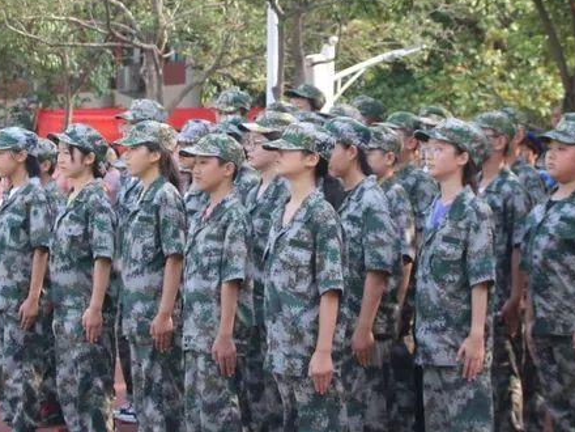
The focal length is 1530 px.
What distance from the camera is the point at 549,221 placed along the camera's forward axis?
25.4ft

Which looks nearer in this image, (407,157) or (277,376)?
(277,376)

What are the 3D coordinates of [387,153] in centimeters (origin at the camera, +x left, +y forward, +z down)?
(-57, 870, -35)

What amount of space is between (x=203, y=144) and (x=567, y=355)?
2.13m

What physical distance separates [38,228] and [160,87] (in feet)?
45.9

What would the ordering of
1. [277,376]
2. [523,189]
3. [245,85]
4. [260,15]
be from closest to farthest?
[277,376]
[523,189]
[260,15]
[245,85]

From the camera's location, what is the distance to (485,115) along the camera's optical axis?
926cm

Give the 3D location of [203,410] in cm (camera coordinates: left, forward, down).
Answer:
(43, 773, 98)

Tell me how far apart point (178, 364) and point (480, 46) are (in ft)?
72.7

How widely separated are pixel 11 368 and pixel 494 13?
1361 cm

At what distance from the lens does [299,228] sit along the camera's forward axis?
284 inches

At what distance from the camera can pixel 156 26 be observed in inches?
902

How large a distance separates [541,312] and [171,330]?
199 centimetres

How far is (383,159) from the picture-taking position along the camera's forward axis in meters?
8.76

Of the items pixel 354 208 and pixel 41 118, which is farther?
pixel 41 118

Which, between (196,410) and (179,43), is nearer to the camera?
(196,410)

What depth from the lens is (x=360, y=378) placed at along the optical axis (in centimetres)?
796

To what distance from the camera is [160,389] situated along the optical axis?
8.39 m

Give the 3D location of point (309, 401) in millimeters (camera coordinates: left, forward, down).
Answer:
(-101, 7164, 867)

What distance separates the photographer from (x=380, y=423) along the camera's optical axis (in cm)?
845

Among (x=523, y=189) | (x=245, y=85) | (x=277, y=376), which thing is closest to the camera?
(x=277, y=376)

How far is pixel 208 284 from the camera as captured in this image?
7.78m

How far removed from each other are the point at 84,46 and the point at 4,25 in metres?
1.30
